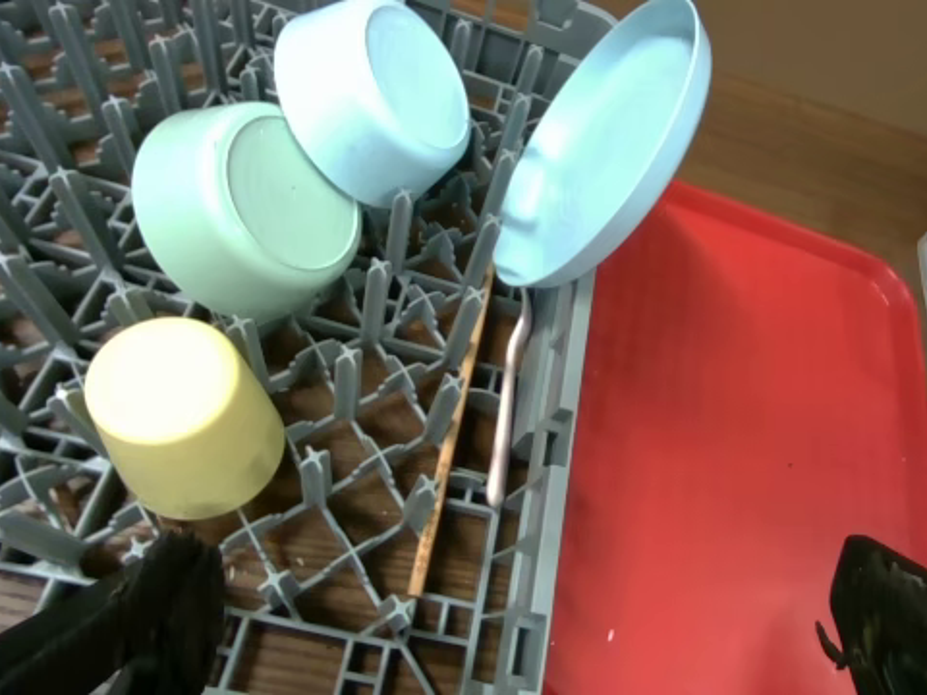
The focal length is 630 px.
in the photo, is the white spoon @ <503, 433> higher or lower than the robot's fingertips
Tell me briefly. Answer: The white spoon @ <503, 433> is higher in the photo.
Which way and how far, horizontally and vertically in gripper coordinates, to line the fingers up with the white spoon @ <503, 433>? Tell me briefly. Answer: Move 15 millimeters left and 134 millimeters down.
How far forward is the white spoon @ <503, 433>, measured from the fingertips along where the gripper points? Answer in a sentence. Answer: The axial distance from the jaws to the white spoon @ <503, 433> is 238 millimeters.
